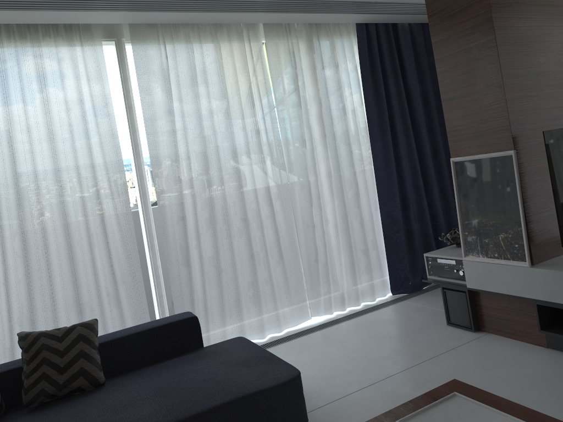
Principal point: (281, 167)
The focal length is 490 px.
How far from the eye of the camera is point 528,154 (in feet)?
9.74

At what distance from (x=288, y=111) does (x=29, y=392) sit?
2.74 m

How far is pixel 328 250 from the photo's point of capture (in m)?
4.27

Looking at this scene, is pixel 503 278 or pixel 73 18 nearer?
pixel 503 278

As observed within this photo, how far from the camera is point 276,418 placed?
2.33 m

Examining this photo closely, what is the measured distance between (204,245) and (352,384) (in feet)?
4.97

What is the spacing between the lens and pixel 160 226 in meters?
3.80

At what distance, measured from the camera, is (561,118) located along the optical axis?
3152 millimetres

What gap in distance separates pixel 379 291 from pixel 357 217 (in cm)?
72

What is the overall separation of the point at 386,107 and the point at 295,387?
9.47 feet

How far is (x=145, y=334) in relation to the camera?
2.90m

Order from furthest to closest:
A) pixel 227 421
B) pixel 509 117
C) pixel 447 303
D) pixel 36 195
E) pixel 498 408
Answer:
pixel 447 303, pixel 36 195, pixel 509 117, pixel 227 421, pixel 498 408

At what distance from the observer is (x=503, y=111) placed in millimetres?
2947

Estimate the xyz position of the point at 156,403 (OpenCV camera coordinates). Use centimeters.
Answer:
(-59, 111, 228)

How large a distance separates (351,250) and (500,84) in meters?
1.99

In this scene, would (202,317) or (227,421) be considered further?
(202,317)

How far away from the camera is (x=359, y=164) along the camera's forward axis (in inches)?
176

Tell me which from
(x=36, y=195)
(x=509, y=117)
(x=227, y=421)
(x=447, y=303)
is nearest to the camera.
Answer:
(x=227, y=421)

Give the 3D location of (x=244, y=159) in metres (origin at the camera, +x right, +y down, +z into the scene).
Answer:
(-0.30, -0.07, 3.96)

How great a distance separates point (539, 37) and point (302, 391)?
259 centimetres

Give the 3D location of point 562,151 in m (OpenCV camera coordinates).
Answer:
(1.63, -0.09, 2.82)

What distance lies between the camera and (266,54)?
14.3 feet
